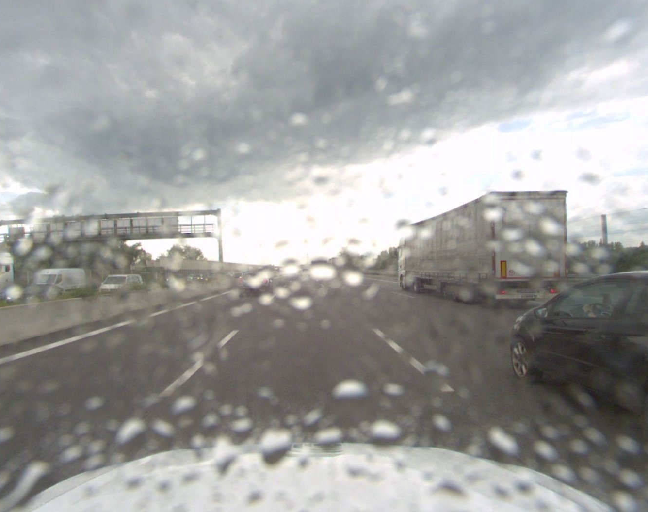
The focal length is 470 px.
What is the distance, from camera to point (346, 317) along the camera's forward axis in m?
14.5

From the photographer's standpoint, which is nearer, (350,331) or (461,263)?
(350,331)

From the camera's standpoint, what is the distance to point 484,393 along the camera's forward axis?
572cm

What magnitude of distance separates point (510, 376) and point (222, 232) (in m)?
47.2

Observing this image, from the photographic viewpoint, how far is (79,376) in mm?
6776

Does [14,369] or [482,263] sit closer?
[14,369]

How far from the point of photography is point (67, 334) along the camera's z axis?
11394mm

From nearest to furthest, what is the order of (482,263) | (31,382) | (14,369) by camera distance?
(31,382), (14,369), (482,263)

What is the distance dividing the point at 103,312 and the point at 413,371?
1179 cm

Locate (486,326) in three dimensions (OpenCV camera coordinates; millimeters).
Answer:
(4015, 1737, 11937)

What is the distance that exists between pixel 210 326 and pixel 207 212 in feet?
132

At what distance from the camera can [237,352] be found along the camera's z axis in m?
8.59

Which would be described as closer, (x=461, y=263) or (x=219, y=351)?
(x=219, y=351)

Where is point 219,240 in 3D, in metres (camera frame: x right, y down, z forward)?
(-11.60, -1.70, 51.26)

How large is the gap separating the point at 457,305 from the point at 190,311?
33.6 feet

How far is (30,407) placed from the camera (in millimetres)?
5248

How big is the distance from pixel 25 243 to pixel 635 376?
5695 centimetres

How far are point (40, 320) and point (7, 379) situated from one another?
18.2 ft

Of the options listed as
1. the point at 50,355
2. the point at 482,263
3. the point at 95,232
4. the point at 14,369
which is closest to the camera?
the point at 14,369

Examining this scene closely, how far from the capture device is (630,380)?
423 cm

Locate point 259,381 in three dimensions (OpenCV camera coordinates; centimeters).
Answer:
(-89, 169, 637)

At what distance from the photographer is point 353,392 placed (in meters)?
5.70

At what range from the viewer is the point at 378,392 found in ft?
19.2
